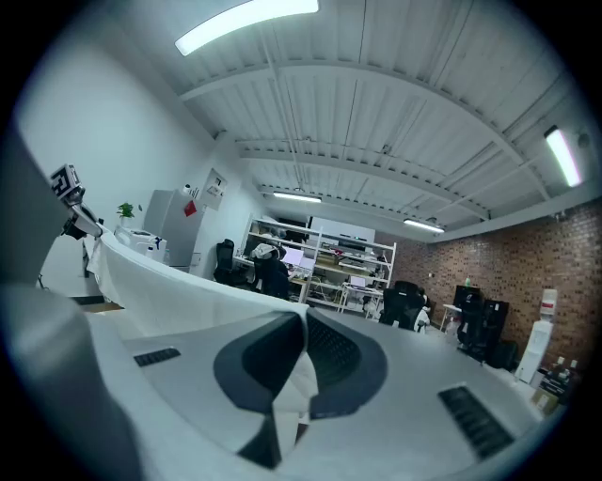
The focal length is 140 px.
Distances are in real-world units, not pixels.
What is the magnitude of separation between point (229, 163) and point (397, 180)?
291.1cm

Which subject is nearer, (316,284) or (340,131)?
(340,131)

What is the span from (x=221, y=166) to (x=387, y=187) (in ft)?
10.158

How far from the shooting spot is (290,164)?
8.687ft

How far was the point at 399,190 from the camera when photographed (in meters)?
2.430

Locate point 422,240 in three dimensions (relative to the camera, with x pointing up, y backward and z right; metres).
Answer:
(-0.023, -3.570, 3.671)

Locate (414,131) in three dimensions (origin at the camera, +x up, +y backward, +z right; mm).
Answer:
(1292, -1163, 1323)

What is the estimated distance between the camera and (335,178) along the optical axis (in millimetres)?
2743

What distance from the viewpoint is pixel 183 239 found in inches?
53.50

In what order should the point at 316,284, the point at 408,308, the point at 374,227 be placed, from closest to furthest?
1. the point at 408,308
2. the point at 316,284
3. the point at 374,227

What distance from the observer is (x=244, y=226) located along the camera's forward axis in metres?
3.531

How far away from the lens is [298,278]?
8.128 feet

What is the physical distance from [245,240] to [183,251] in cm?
220.1

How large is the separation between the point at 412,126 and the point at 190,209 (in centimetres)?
276.1

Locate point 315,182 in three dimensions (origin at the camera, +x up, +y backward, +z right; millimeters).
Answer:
(1314, -3127, 286)

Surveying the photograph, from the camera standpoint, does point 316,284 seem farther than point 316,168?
Yes

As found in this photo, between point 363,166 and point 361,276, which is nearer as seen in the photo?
point 363,166

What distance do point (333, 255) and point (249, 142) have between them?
2.955 metres

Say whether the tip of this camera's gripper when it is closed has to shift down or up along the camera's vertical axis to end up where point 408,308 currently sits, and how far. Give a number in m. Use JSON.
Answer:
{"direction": "down", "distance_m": 0.745}

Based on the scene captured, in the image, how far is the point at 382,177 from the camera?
2.019m

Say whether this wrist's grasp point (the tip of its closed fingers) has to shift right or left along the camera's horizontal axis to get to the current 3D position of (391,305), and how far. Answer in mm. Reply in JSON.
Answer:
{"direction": "right", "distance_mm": 1069}

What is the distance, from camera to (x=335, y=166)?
2142 mm

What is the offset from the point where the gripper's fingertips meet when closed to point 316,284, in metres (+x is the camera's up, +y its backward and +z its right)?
(-0.991, -3.066, 0.315)

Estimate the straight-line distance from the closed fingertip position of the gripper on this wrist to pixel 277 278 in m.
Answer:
2.006

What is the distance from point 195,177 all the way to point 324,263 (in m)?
3.107

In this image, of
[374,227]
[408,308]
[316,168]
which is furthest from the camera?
[374,227]

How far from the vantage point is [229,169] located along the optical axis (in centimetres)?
224.3
